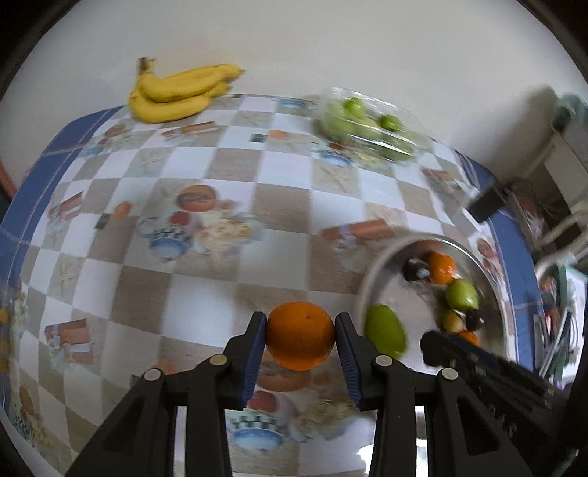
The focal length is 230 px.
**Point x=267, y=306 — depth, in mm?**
approximately 201 millimeters

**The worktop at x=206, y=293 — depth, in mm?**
approximately 195 millimeters

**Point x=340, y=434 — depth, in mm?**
approximately 157 millimeters

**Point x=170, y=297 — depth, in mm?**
approximately 187 millimeters

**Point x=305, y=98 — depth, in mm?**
approximately 373 millimeters

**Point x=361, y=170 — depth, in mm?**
approximately 297 millimeters

